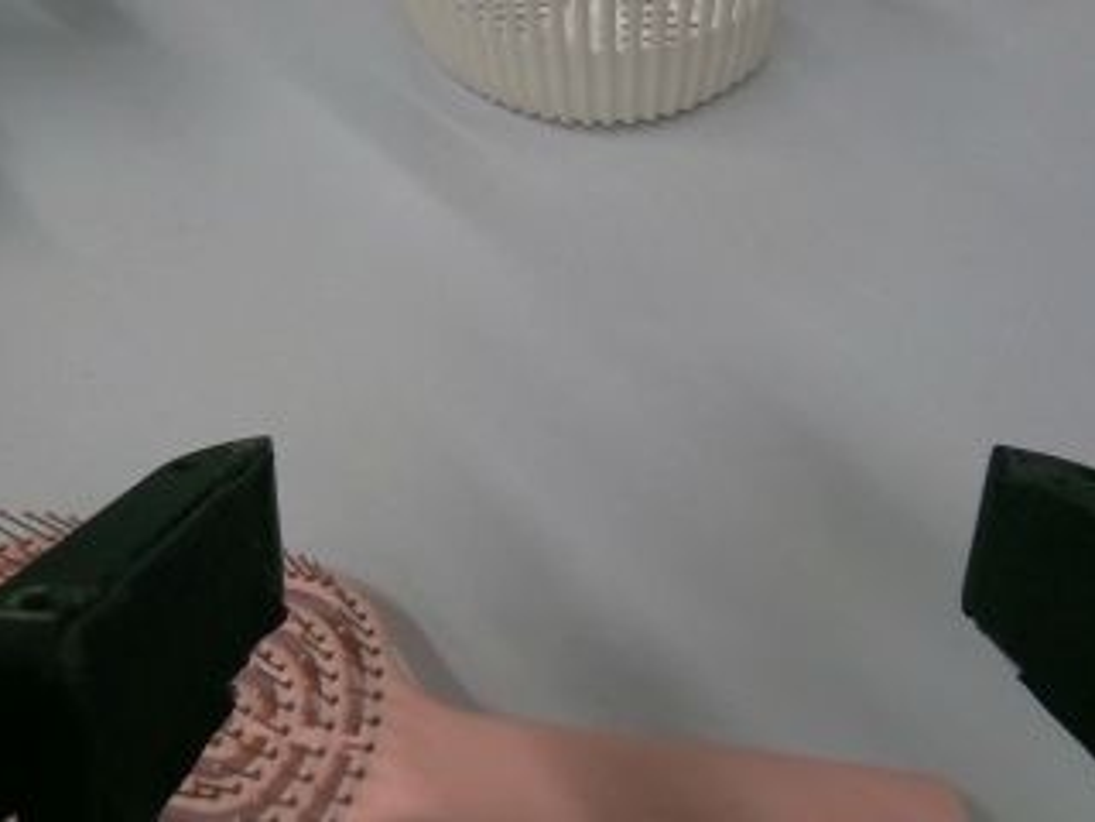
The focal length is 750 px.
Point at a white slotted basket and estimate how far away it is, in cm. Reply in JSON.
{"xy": [580, 59], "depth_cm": 23.3}
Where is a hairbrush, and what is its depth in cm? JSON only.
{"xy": [337, 748], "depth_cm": 14.8}
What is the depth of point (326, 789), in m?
0.144
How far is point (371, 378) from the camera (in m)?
0.211
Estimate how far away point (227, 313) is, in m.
0.228
